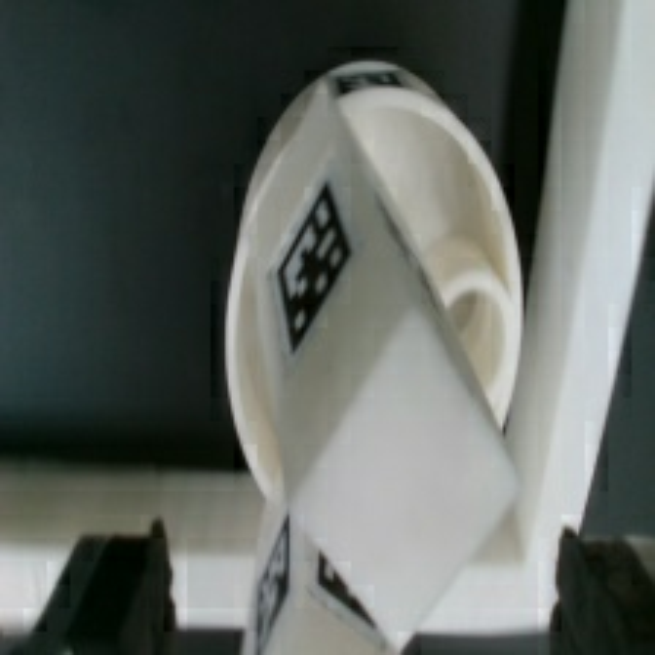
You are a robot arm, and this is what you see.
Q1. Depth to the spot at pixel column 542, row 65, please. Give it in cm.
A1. 16.9

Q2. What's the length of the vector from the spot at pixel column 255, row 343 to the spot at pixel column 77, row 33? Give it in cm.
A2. 8.2

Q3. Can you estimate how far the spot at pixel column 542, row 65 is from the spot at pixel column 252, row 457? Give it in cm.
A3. 13.2

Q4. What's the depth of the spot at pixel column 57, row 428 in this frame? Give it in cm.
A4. 18.6

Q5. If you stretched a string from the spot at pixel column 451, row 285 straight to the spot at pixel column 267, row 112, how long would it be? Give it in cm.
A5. 7.3

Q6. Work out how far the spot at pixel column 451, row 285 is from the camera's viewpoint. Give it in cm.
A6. 15.7

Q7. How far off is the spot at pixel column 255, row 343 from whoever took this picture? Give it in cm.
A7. 16.3

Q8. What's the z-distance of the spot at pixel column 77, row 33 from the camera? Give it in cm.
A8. 15.3

